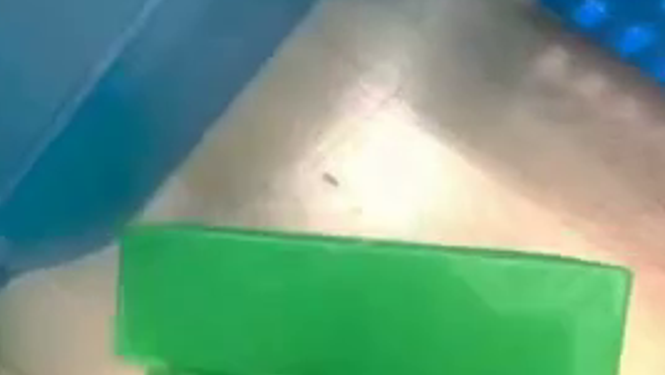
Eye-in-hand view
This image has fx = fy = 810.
distance from camera to the spot at 48,291: 13.5 centimeters
the spot at 229,326 z distance from camera: 10.1 centimeters
spatial distance the spot at 643,257 to the small green brick near 375,321: 5.7 centimeters
measured distance the spot at 229,326 to the spot at 651,252: 7.3 centimeters
